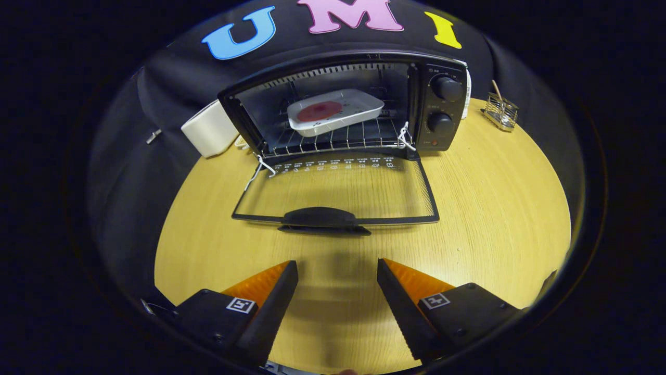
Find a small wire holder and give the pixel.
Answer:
(500, 110)

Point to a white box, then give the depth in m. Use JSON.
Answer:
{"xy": [208, 129], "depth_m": 0.319}

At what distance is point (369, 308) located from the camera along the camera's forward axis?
14.5 centimetres

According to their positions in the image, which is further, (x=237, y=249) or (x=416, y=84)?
(x=237, y=249)

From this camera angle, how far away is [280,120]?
0.308 m

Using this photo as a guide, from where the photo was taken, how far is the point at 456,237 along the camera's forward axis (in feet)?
0.559

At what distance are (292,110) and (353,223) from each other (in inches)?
9.17

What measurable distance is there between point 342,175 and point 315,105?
0.147 m

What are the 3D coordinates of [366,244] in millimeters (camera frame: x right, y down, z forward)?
(34, 68, 195)

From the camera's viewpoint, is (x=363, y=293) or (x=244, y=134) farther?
(x=244, y=134)

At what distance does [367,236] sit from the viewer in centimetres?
20.1

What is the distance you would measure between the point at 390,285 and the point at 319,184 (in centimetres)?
19.9

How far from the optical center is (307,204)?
0.245 meters

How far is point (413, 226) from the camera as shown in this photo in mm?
194

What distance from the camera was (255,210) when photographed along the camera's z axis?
0.260 metres

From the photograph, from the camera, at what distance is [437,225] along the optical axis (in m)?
0.188

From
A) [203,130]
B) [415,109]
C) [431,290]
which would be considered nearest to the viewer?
[431,290]

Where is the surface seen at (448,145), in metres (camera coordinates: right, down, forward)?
(0.177, -0.090, 0.220)

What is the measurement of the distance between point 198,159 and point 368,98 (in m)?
0.624

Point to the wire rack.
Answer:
(338,138)

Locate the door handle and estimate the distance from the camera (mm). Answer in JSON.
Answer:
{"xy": [322, 219], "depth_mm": 177}

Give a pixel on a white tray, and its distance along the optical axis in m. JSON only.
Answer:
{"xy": [335, 110], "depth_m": 0.225}

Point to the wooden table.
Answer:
(494, 208)
